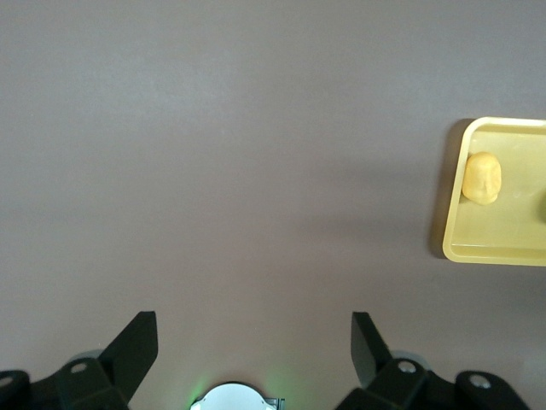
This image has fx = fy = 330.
* **pixel <290, 99>–pixel <200, 283> distance (inches):** 15.2
* **pixel <200, 283> range from camera (inches):** 25.8
* **camera range to pixel <97, 49> (inches):** 21.9
* **pixel <339, 320> depth value (inches):** 26.3
* **pixel <290, 99> depth value (inches):** 22.4
* **depth to pixel <446, 345> (inches):** 26.6
